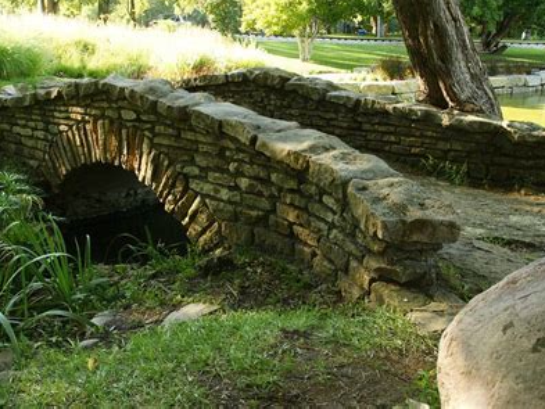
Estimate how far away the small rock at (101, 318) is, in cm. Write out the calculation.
Endpoints: (90, 321), (117, 314)
Real size ≈ 18.0 cm
Size in pixels = √((117 − 90)² + (321 − 314)²) = 28 px
Focal length ≈ 710 px
Depth = focal length × real size ÷ size in pixels = 710 × 18.0 ÷ 28 = 456.4 cm
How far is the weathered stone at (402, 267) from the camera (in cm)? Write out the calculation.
Endpoints: (363, 265), (432, 267)
Real size ≈ 35.9 cm
Size in pixels = √((432 − 363)² + (267 − 265)²) = 69 px
Depth = focal length × real size ÷ size in pixels = 710 × 35.9 ÷ 69 = 369.4 cm
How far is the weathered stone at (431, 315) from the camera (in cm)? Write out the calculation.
Endpoints: (406, 314), (460, 309)
Real size ≈ 25.8 cm
Size in pixels = √((460 − 406)² + (314 − 309)²) = 54 px
Depth = focal length × real size ÷ size in pixels = 710 × 25.8 ÷ 54 = 339.2 cm
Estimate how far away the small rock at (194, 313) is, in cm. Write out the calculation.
Endpoints: (162, 320), (219, 306)
Real size ≈ 35.9 cm
Size in pixels = √((219 − 162)² + (320 − 306)²) = 59 px
Depth = focal length × real size ÷ size in pixels = 710 × 35.9 ÷ 59 = 432.0 cm
